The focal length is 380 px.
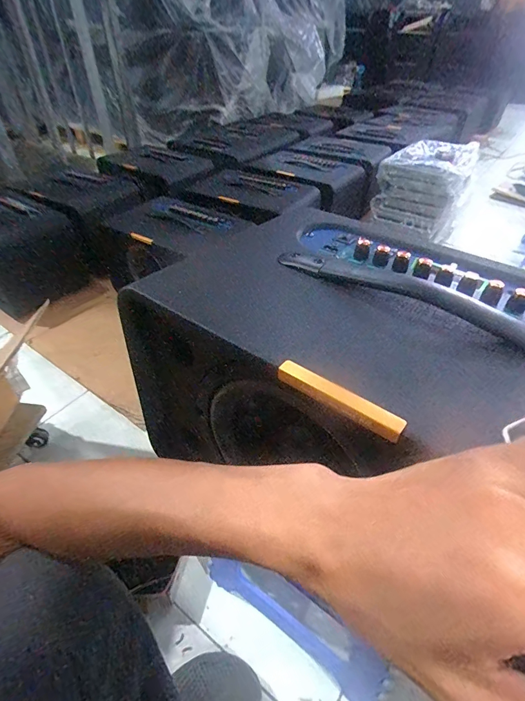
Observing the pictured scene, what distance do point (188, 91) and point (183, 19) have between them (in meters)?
0.310

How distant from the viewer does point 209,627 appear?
61.6cm

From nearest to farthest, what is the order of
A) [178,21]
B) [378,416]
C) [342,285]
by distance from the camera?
[378,416], [342,285], [178,21]

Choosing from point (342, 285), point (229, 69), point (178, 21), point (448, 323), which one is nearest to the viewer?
point (448, 323)

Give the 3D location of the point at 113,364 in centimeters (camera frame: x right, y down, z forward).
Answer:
(-40.6, 3.8, 104.4)

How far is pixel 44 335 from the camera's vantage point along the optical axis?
3.610 feet

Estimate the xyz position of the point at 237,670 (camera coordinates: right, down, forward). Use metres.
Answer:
(-0.036, 0.465, 0.557)

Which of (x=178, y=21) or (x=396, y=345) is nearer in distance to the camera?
(x=396, y=345)

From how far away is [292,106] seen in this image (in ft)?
7.350

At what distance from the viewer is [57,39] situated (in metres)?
2.052

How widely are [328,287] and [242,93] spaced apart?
2145mm

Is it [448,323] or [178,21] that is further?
[178,21]

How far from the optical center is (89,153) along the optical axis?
2.225m

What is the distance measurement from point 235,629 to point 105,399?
60.0 centimetres

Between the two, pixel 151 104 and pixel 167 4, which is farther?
pixel 151 104

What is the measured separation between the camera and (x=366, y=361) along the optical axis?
0.334 meters

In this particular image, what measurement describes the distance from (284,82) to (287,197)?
128.9 cm

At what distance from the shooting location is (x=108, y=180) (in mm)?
1309

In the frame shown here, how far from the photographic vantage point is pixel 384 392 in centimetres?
32.8

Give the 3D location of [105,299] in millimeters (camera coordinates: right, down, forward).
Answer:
(-486, -157, 1187)

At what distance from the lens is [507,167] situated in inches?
84.79

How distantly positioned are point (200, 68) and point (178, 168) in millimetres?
741

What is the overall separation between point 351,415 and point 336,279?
142mm
